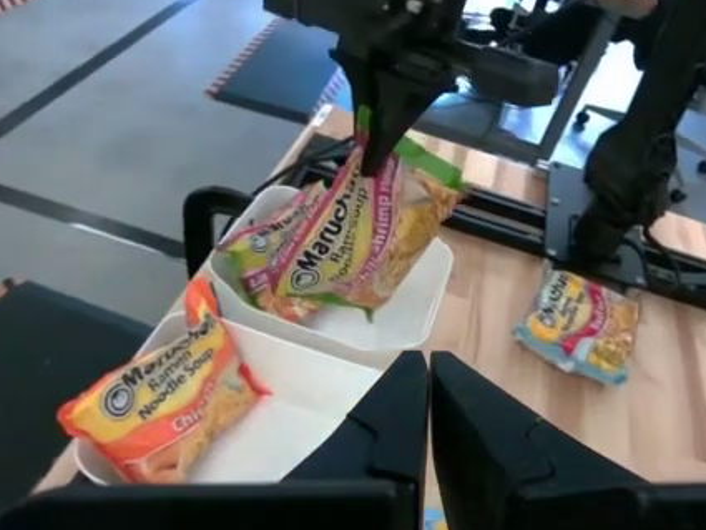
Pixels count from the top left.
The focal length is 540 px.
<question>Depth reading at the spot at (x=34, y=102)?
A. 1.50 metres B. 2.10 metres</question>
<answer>B. 2.10 metres</answer>
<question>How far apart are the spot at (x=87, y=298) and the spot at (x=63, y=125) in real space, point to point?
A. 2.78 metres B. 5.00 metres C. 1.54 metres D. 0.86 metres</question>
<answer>D. 0.86 metres</answer>
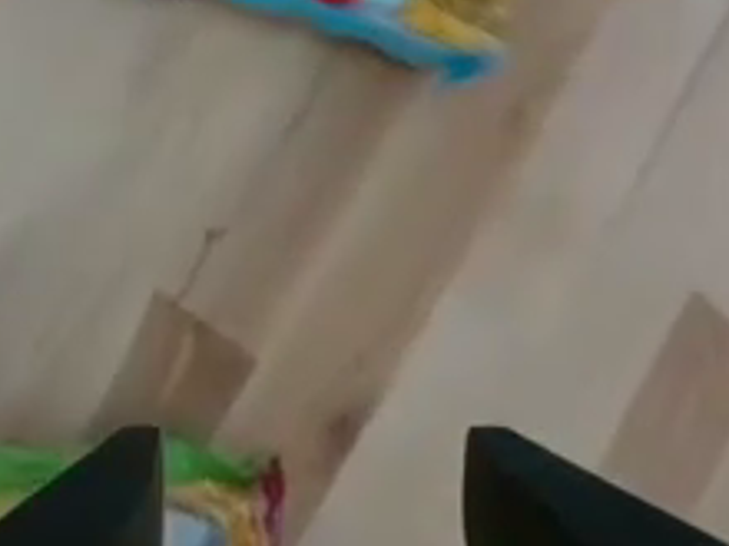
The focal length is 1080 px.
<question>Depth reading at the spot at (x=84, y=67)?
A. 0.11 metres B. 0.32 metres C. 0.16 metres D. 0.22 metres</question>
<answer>B. 0.32 metres</answer>
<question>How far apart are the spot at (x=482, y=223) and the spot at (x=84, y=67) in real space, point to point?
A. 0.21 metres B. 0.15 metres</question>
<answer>B. 0.15 metres</answer>
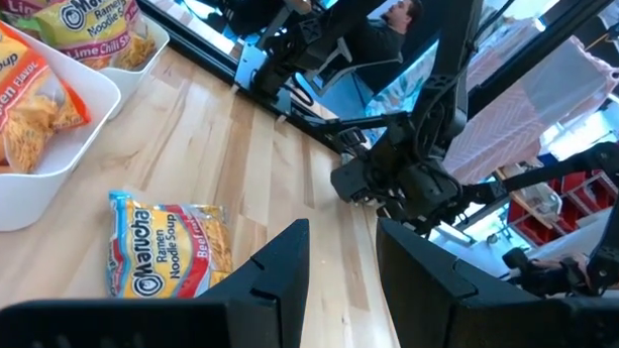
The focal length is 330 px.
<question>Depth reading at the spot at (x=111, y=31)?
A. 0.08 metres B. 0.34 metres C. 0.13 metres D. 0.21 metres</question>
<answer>B. 0.34 metres</answer>
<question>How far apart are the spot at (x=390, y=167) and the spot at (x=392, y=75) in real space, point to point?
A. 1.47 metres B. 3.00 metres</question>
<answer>B. 3.00 metres</answer>
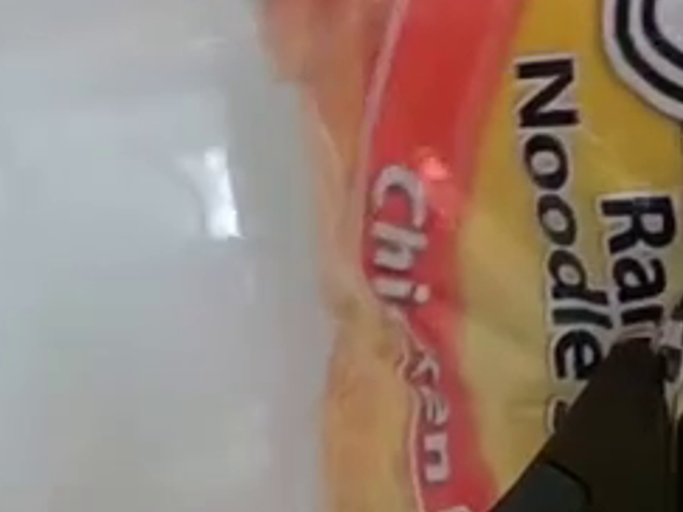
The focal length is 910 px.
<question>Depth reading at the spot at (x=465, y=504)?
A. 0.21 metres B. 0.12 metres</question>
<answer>B. 0.12 metres</answer>
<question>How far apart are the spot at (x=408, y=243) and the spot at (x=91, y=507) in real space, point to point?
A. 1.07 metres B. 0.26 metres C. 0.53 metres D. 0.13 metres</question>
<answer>D. 0.13 metres</answer>
